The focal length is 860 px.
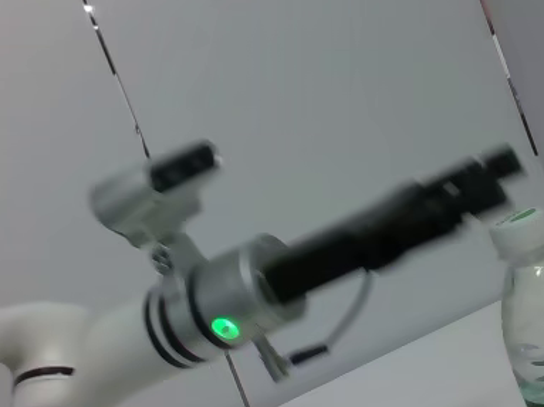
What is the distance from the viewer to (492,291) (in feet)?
3.101

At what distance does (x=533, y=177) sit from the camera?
0.956m

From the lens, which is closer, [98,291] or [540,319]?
[540,319]

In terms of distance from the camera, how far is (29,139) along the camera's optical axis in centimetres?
85.0

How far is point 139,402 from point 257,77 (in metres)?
0.348

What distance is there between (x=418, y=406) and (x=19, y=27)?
20.20 inches

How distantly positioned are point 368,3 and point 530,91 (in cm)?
20.1

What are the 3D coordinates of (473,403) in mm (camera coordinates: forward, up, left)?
(695, -162, -163)

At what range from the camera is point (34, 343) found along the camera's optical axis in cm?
57.1

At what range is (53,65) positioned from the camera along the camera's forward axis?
85.1cm

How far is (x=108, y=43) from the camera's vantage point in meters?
0.863

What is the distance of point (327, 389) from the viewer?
86.7 centimetres

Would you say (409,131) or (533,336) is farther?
(409,131)

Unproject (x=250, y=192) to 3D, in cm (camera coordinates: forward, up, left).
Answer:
(89.6, 1.2, 2.2)

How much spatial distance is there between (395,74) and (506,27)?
130 millimetres

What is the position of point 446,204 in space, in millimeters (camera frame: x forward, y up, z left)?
(501, -1, -103)

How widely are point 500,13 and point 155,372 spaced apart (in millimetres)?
570

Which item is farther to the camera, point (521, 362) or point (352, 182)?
point (352, 182)

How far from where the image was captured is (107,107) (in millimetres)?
863

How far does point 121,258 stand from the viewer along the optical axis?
0.873 m

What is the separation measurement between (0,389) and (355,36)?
19.72 inches
